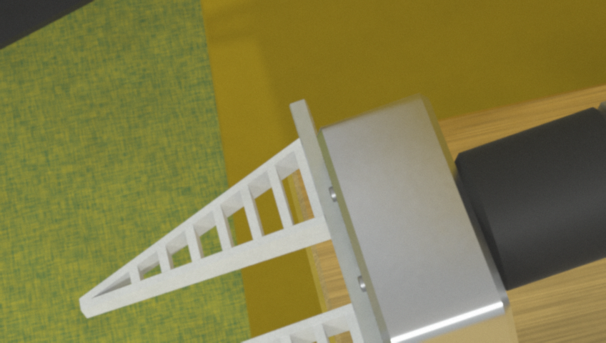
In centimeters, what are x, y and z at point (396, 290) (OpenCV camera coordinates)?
(2.7, 3.5, 38.6)

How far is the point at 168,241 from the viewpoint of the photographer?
43.6cm

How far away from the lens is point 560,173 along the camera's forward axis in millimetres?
395

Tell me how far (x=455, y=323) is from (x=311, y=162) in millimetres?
86

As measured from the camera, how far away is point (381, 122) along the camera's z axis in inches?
16.54

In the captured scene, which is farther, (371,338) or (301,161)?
(301,161)

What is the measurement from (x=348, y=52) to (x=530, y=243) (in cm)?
48.8

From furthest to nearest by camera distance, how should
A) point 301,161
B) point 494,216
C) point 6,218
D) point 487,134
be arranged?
point 6,218
point 487,134
point 301,161
point 494,216

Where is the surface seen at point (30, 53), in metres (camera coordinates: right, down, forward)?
(-0.334, -0.144, 1.632)

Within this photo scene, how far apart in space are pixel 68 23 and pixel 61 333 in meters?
0.405

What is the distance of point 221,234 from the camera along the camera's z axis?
0.433m

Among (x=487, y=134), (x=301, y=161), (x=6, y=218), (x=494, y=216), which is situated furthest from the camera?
(x=6, y=218)

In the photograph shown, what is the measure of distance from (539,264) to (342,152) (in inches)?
2.75

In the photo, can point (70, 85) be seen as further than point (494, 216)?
Yes

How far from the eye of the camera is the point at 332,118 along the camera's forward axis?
0.950 meters

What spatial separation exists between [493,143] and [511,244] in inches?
1.34

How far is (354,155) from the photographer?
416 millimetres

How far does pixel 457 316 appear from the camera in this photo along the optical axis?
1.241 feet

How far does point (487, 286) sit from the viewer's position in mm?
380

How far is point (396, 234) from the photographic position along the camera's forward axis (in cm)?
39.6

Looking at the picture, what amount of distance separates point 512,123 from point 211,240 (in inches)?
38.89

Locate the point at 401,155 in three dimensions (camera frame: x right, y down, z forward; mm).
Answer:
(31, -5, 412)

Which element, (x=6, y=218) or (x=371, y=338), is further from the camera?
(x=6, y=218)
